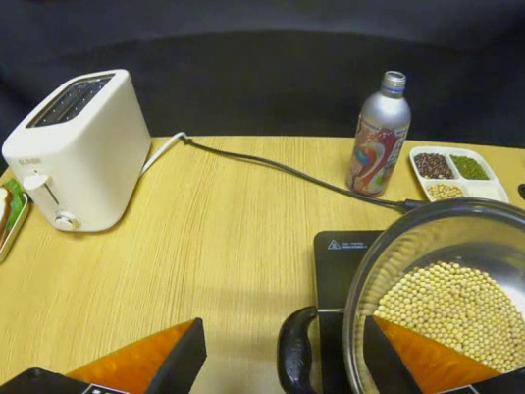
**Question:** Going to the white toaster after the bottle at column 379, row 135, would the gripper head right or left?
**Answer:** Left

**Question:** Which way, right or left in the camera view, would the bottle at column 379, row 135 need to slide to close the horizontal gap with the white toaster?
**Answer:** Left

